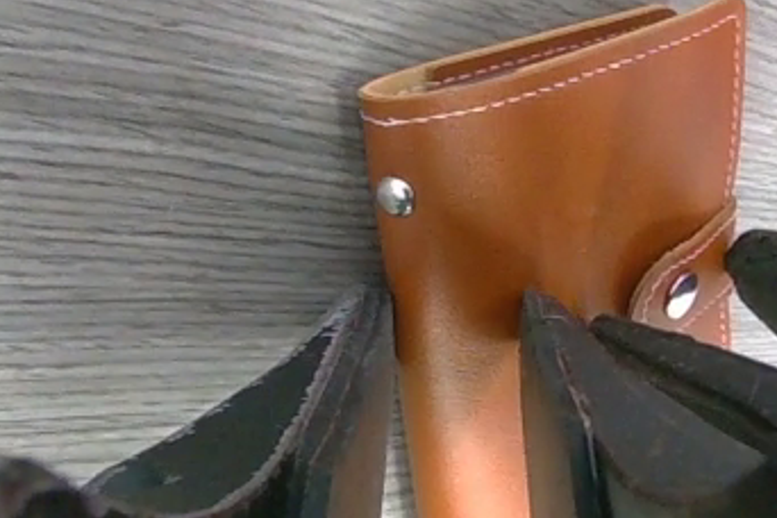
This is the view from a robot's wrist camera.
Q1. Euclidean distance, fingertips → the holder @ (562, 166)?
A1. approximately 3.1 centimetres

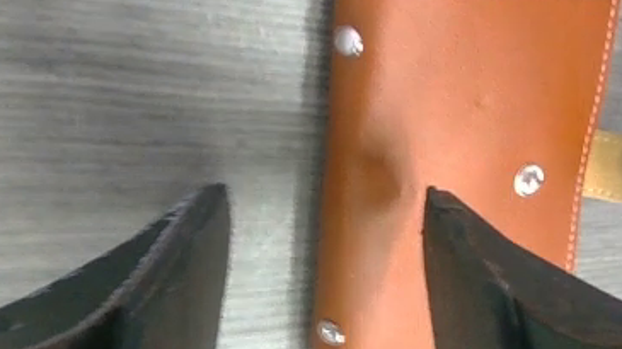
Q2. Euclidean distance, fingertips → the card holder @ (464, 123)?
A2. approximately 4.1 centimetres

